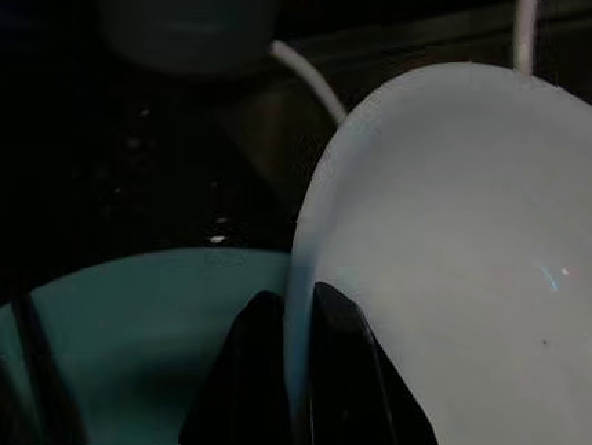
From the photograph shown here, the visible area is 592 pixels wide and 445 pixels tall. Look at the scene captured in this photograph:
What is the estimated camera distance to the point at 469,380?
14.3 centimetres

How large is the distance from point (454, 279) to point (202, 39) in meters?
0.23

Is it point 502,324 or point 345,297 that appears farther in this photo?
point 502,324

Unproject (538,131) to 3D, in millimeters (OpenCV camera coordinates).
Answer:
(61, -23, 147)

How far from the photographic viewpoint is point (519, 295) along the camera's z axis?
0.518 feet

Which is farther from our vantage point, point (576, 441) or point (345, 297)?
point (576, 441)

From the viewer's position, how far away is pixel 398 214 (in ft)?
0.47

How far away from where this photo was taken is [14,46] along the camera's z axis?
332mm

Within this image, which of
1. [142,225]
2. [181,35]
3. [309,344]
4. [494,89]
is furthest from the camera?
[181,35]

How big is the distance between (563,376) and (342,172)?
9.1 centimetres

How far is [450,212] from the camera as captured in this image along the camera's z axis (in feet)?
0.50

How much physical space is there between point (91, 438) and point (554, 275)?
134 millimetres

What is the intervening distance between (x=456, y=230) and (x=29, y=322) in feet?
0.41

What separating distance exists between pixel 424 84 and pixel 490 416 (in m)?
0.08

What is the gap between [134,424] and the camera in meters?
0.15

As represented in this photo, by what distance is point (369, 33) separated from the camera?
17.33 inches

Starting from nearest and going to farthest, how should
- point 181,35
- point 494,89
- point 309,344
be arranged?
1. point 309,344
2. point 494,89
3. point 181,35

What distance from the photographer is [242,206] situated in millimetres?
262

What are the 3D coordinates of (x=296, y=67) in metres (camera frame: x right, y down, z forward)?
(-0.001, -0.107, 0.392)

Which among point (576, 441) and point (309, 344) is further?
point (576, 441)

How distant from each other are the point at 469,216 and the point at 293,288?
0.258 feet

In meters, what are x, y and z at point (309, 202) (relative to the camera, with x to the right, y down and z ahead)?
(0.002, -0.003, 0.097)

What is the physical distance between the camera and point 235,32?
1.070 ft
